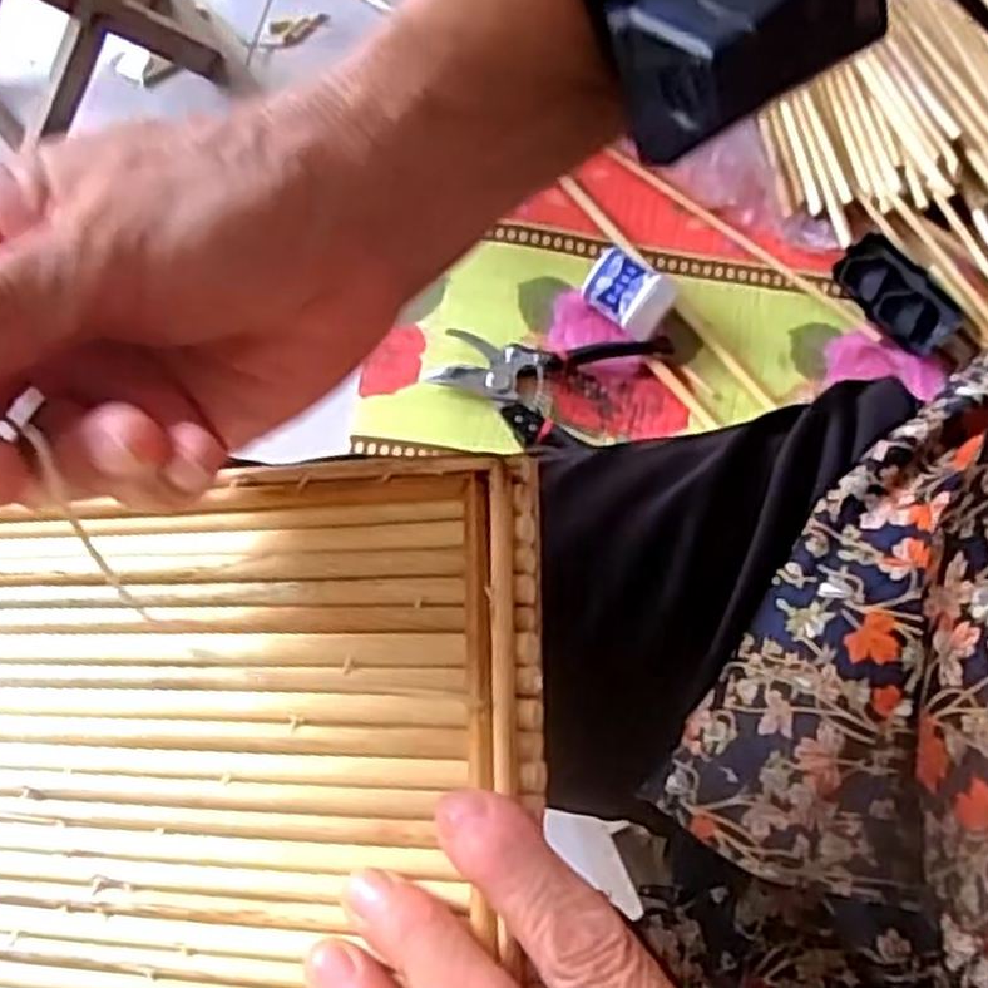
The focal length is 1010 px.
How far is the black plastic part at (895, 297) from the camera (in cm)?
82.5
